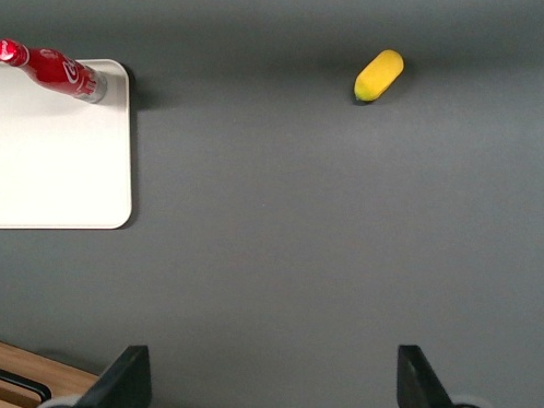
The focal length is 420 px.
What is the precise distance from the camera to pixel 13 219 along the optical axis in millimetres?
710

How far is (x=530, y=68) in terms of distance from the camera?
617mm

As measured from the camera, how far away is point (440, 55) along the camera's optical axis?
629 mm

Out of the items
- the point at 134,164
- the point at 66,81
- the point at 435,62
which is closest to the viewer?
the point at 66,81

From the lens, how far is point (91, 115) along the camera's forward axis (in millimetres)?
689

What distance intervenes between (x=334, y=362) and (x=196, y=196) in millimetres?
346

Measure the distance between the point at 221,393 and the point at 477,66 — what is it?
2.156 feet

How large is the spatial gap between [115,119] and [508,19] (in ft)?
2.062

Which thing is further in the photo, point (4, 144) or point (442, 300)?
point (4, 144)

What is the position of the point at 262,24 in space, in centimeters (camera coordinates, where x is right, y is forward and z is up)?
(-1.4, 65.5, 27.8)

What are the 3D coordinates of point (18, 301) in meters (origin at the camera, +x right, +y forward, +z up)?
(-0.421, 0.716, -0.162)

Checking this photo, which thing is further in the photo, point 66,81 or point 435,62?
point 435,62

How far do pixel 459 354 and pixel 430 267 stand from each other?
148 millimetres

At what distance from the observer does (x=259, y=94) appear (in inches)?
25.99

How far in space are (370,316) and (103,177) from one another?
48.2cm

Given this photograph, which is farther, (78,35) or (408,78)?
(78,35)

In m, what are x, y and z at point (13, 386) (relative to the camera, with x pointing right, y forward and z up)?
(-0.349, 0.583, -0.247)

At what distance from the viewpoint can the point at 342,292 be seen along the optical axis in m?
0.660

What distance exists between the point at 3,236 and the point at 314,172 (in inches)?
20.51

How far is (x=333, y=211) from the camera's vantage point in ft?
2.152

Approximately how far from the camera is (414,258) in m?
0.646

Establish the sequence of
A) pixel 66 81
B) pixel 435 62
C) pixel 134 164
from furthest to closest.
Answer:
pixel 134 164, pixel 435 62, pixel 66 81

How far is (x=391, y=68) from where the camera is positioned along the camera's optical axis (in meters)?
0.592
